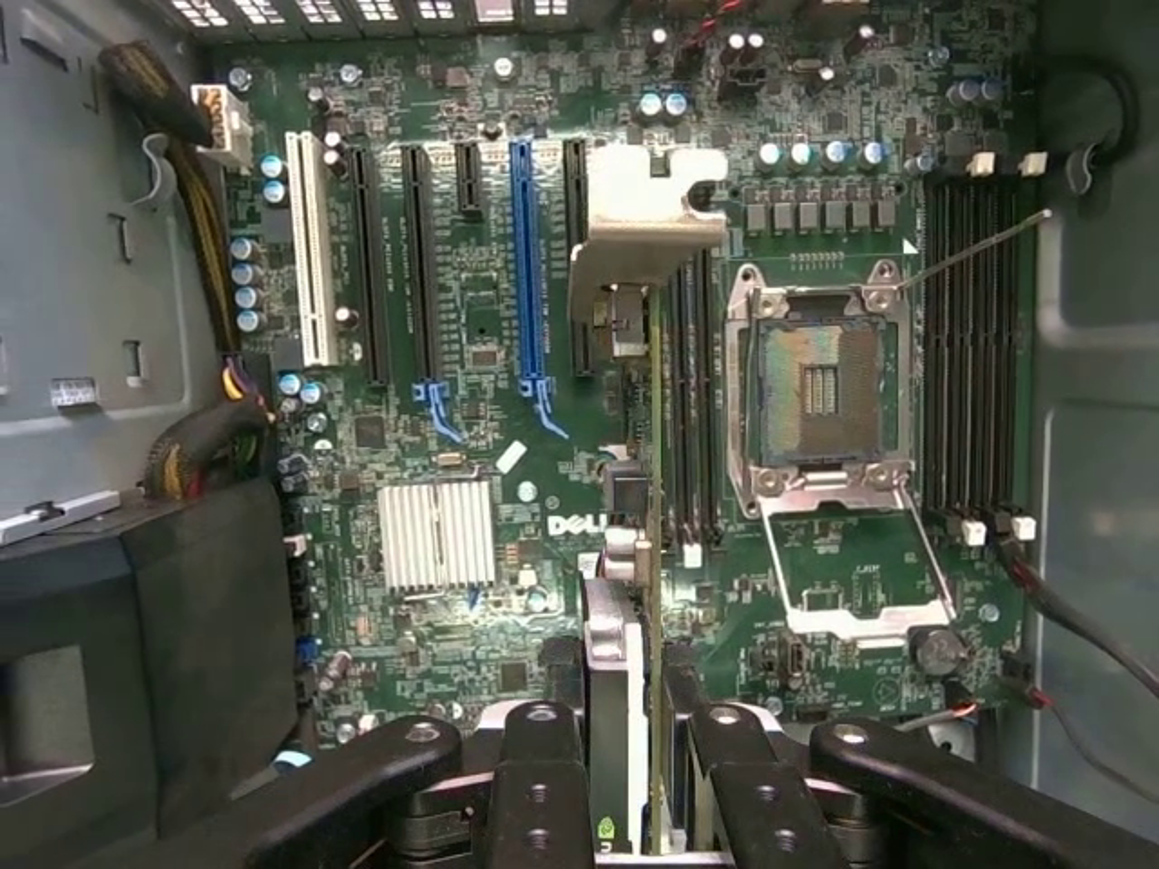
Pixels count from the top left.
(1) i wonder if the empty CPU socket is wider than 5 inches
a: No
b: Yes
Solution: a
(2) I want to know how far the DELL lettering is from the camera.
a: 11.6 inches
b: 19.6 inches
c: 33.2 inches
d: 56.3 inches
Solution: a
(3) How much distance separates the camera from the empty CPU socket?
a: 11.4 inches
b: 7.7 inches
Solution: a
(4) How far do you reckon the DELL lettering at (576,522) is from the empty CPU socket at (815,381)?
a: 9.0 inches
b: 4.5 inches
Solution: b
